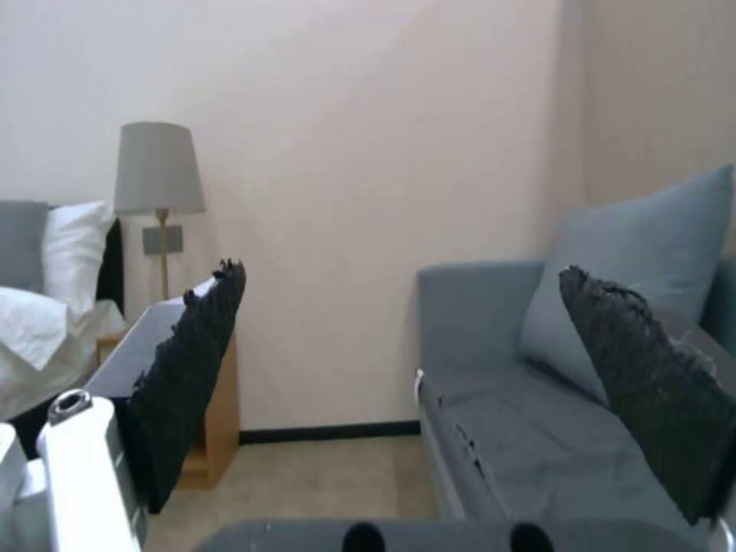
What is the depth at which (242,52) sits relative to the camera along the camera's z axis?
1.64 m

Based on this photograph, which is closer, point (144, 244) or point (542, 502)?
point (542, 502)

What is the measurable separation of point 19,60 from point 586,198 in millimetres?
2565

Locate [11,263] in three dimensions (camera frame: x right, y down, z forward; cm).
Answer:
(-121.1, -3.8, 125.7)

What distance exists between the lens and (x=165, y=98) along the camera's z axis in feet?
5.43

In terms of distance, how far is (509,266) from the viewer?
1523mm

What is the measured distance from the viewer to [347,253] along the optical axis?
169.3 cm

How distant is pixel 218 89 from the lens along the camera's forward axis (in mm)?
1652

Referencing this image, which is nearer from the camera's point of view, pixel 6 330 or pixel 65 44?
pixel 6 330

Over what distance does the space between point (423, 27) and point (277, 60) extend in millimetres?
654

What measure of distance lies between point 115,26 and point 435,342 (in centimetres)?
173.2

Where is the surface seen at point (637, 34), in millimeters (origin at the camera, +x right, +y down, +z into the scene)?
(963, -654, 1321)

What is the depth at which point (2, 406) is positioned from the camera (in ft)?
3.34

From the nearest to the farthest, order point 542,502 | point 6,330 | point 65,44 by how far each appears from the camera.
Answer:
point 542,502 → point 6,330 → point 65,44

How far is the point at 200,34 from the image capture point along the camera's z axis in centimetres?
163.4

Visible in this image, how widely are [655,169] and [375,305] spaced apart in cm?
111.6

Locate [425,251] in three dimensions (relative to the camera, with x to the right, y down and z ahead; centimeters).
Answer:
(26.0, -9.0, 169.1)

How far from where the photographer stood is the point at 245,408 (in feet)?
5.59

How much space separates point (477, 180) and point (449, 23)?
20.97 inches

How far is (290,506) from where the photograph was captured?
127.9 cm

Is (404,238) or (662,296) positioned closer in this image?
(662,296)

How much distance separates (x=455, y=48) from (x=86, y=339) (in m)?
1.75

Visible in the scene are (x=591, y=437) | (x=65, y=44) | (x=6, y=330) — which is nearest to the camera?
(x=591, y=437)
